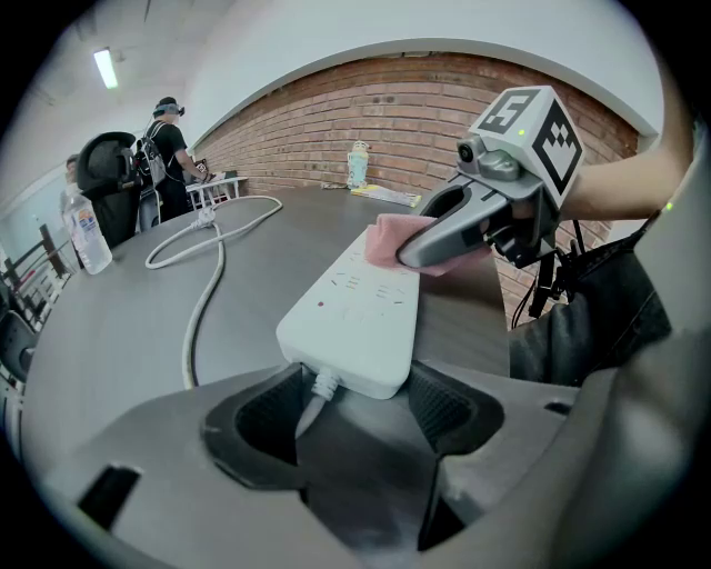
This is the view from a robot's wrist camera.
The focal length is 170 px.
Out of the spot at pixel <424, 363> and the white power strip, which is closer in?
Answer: the spot at pixel <424, 363>
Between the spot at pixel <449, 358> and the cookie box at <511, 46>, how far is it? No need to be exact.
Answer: I can't spot any cookie box.
